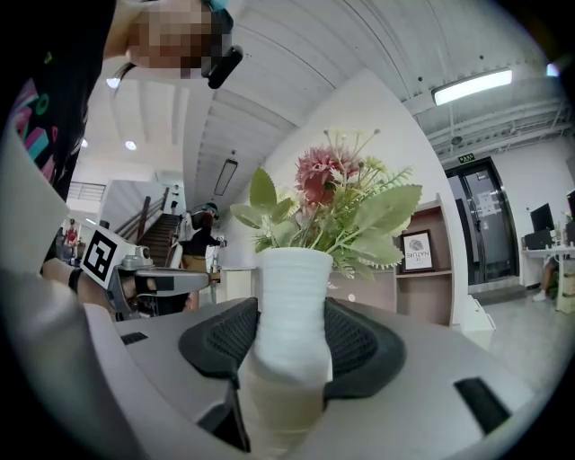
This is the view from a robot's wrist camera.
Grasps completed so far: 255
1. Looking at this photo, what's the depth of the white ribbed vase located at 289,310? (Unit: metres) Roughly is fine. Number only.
0.08
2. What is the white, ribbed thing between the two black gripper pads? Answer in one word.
Vase
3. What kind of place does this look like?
It looks like a large indoor workspace with white walls, a high ceiling and a staircase.
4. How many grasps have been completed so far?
So far, 255 grasps have been completed.
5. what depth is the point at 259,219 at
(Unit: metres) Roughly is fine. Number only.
0.11
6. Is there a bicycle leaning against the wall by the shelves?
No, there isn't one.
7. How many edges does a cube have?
Twelve edges
